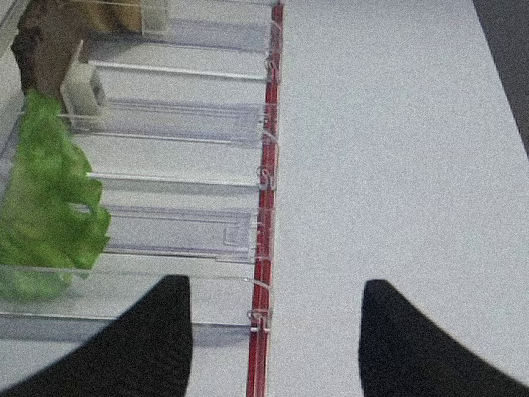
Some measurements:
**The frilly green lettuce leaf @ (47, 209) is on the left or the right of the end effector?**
left

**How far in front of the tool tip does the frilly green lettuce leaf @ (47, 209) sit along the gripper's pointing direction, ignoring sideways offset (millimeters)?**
about 142 mm

